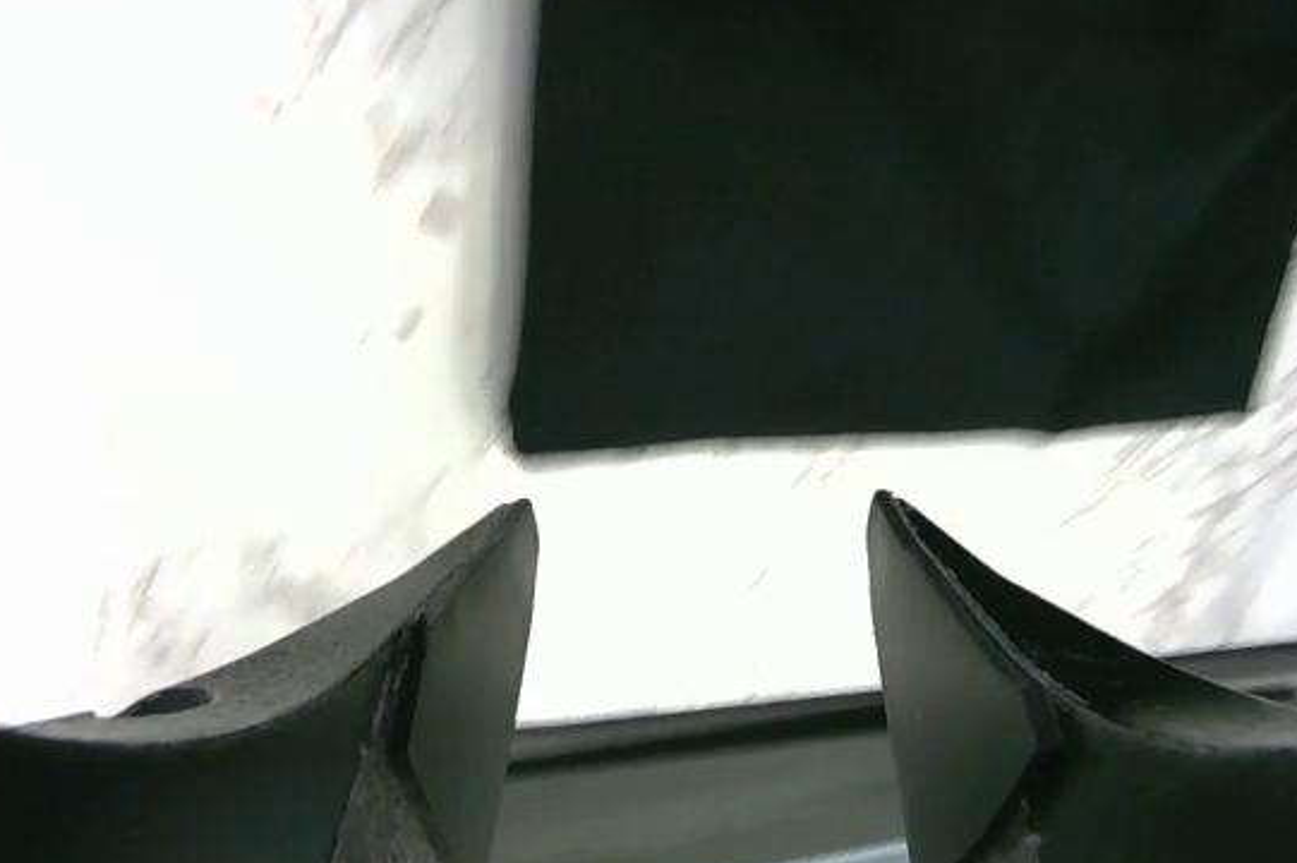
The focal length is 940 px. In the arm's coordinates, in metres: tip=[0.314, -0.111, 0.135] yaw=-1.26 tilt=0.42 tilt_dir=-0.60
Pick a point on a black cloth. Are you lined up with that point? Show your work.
Black cloth: pixel (943, 128)
Where the gripper would land: (545, 214)
Gap right in the image ≈ 0.112 m
Gap up in the image ≈ 0.010 m
Image right, in the arm's axes = (cos(yaw), sin(yaw)) = (cos(-1.26), sin(-1.26)) = (0.306, -0.952)
Image up, in the arm's axes = (-sin(yaw), cos(yaw)) = (0.952, 0.306)
Move = gap right * image right + gap up * image up = 0.112 * (0.306, -0.952) + 0.010 * (0.952, 0.306) = (0.044, -0.104) m
Goal = tip + move = (0.314, -0.111) + (0.044, -0.104) = (0.358, -0.215) m
Length of the move = sqrt(0.044^2 + (-0.104)^2) = 0.113 m
Lined up (within 0.02 m)? 0.113 >= 0.02, so no
